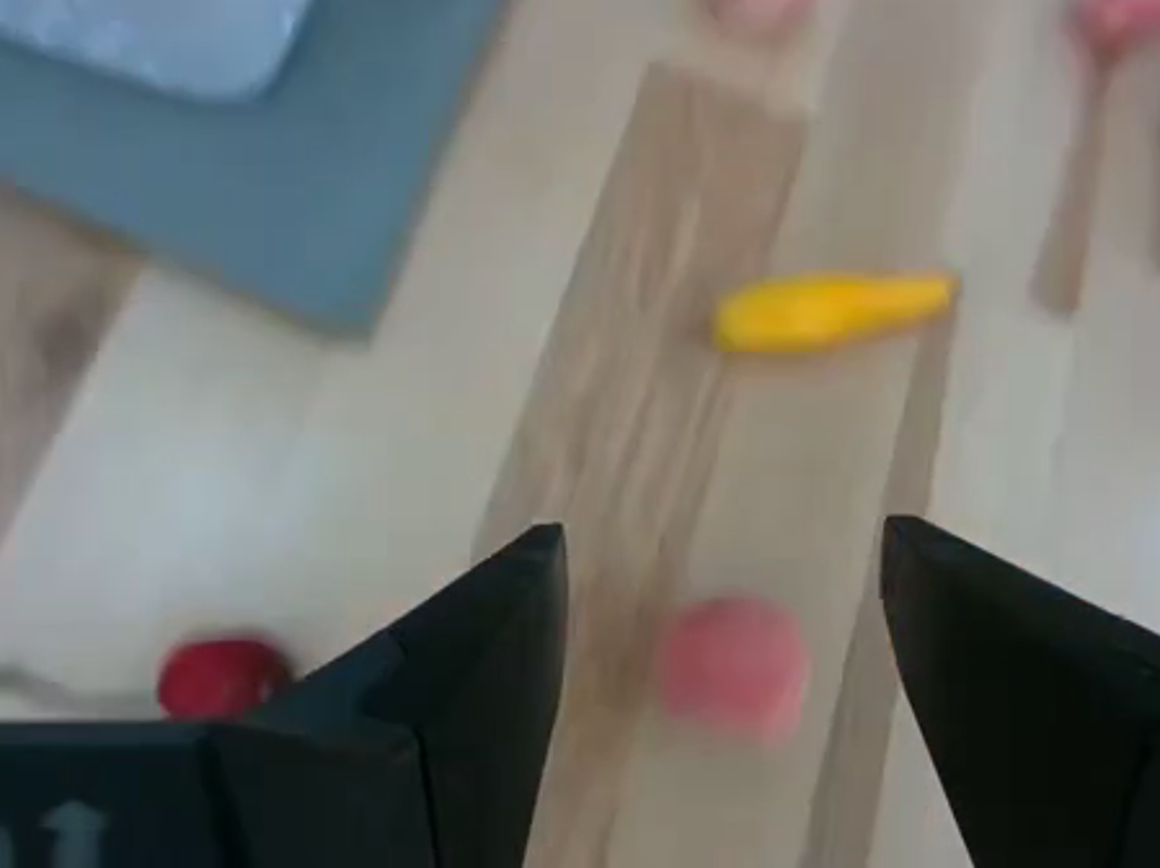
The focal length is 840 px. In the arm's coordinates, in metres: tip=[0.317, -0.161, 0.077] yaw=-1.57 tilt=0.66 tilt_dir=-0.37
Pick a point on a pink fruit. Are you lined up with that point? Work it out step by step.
Pink fruit: pixel (729, 662)
Going straight down, the gripper lands at: (589, 590)
Offset right in the picture ≈ 0.026 m
Offset up in the picture ≈ -0.016 m
Picture right, in the arm's axes = (cos(yaw), sin(yaw)) = (cos(-1.57), sin(-1.57)) = (0.001, -1.000)
Picture up, in the arm's axes = (-sin(yaw), cos(yaw)) = (1.000, 0.001)
Move = offset right × picture right + offset up × picture up = 0.026 × (0.001, -1.000) + (-0.016) × (1.000, 0.001) = (-0.016, -0.026) m
New position = tip + move = (0.317, -0.161) + (-0.016, -0.026) = (0.301, -0.187) m
Distance to move = √((-0.016)² + (-0.026)²) = 0.031 m
Lined up (within 0.02 m)? 0.031 ≥ 0.02, so no
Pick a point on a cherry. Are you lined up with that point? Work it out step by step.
Cherry: pixel (218, 675)
Going straight down, the gripper lands at: (589, 590)
Offset right in the picture ≈ -0.073 m
Offset up in the picture ≈ -0.017 m
Picture right, in the arm's axes = (cos(yaw), sin(yaw)) = (cos(-1.57), sin(-1.57)) = (0.001, -1.000)
Picture up, in the arm's axes = (-sin(yaw), cos(yaw)) = (1.000, 0.001)
Move = offset right × picture right + offset up × picture up = -0.073 × (0.001, -1.000) + (-0.017) × (1.000, 0.001) = (-0.017, 0.073) m
New position = tip + move = (0.317, -0.161) + (-0.017, 0.073) = (0.300, -0.088) m
Distance to move = √((-0.017)² + 0.073²) = 0.075 m
Lined up (within 0.02 m)? 0.075 ≥ 0.02, so no
